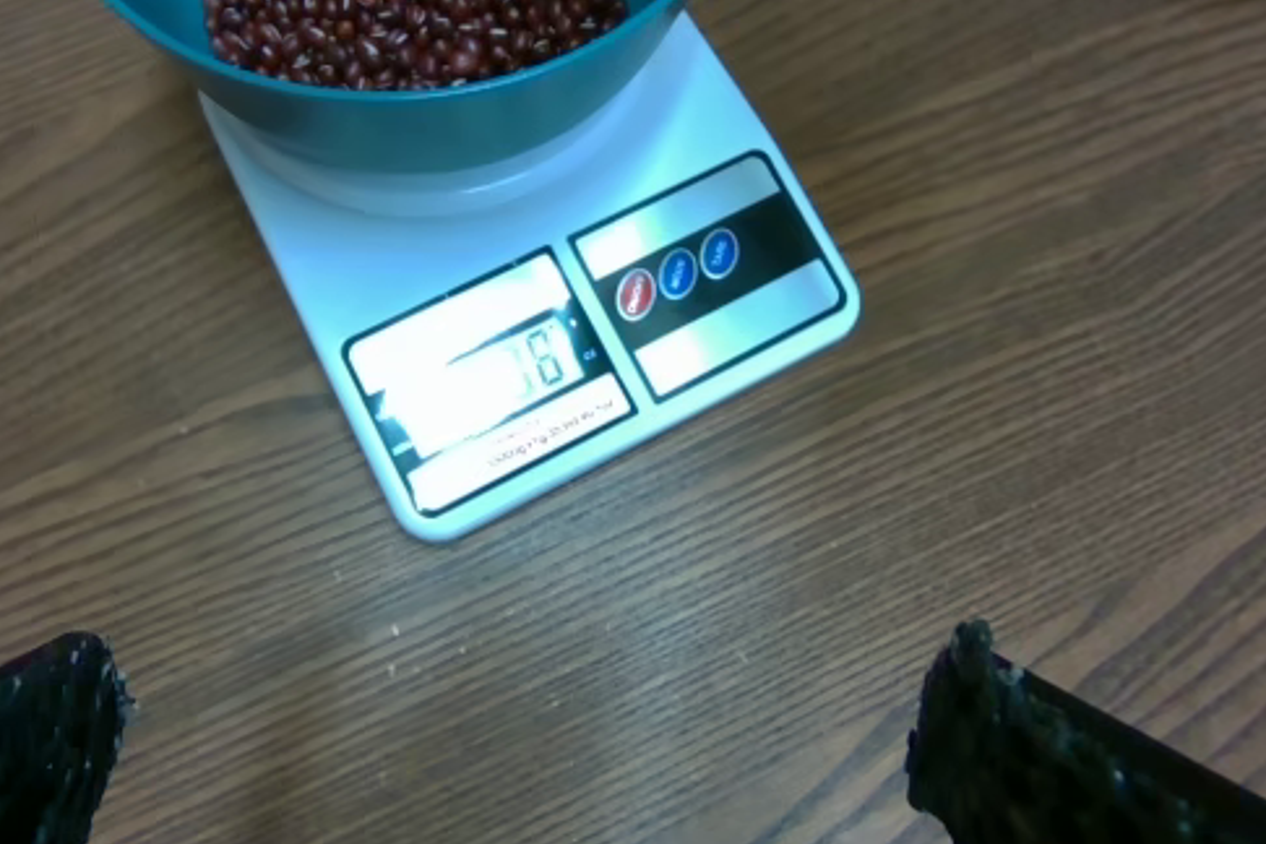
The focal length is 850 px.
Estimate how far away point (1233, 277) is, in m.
0.273
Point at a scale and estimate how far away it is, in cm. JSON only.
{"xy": [558, 293], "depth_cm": 24.7}
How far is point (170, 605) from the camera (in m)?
0.240
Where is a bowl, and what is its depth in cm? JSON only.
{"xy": [431, 131], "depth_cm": 18.8}
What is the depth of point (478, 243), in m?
0.248
